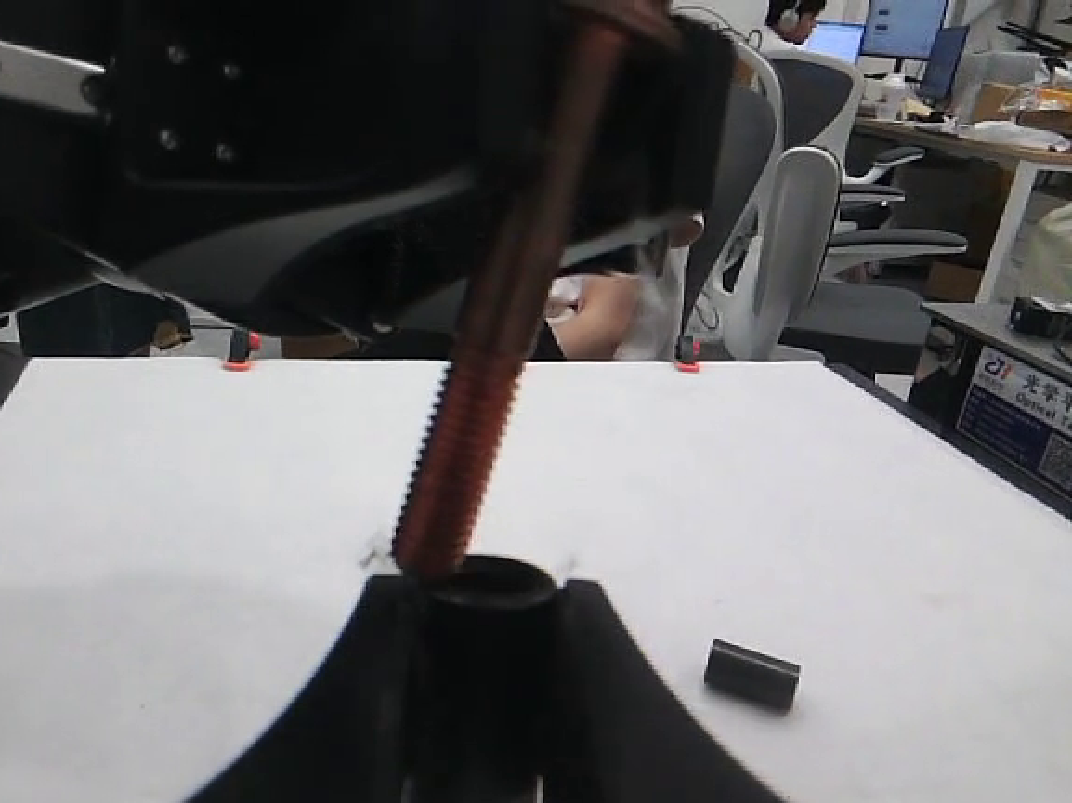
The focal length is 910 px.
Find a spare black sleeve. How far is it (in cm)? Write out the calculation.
Position in the image: (749, 673)
Opposite edges: (743, 701), (759, 653)
Size in pixels = sqrt((759 - 743)**2 + (701 - 653)**2) = 51 px
True size ~ 2.0 cm
Depth = focal length * true size / size in pixels = 910 * 2.0 / 51 = 35.7 cm
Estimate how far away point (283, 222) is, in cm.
11.7
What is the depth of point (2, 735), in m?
0.302
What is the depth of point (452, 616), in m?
0.103
